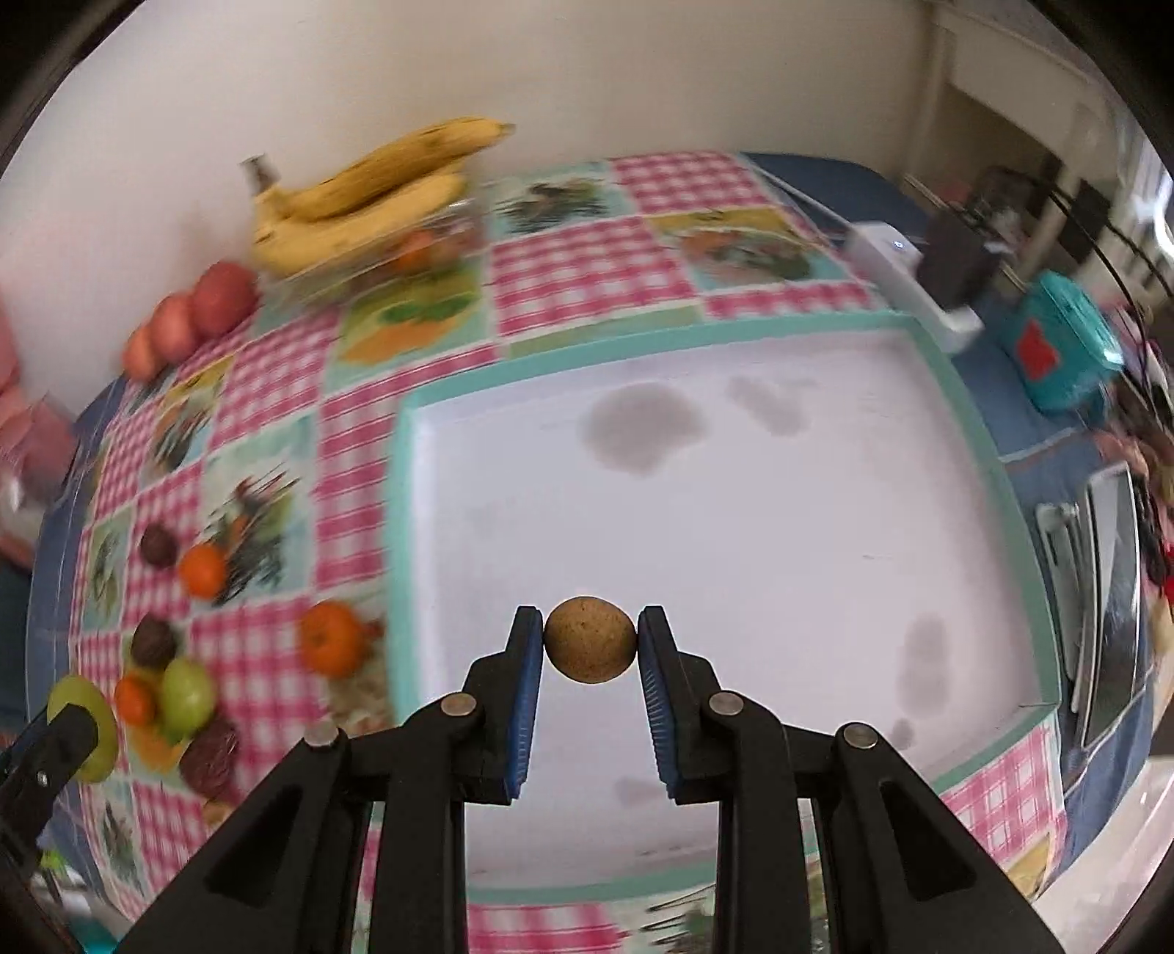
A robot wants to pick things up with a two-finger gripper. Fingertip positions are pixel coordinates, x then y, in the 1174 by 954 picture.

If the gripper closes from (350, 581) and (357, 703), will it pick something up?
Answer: Yes

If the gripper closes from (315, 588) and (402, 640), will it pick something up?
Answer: No

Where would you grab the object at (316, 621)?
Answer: [[337, 698], [351, 586]]

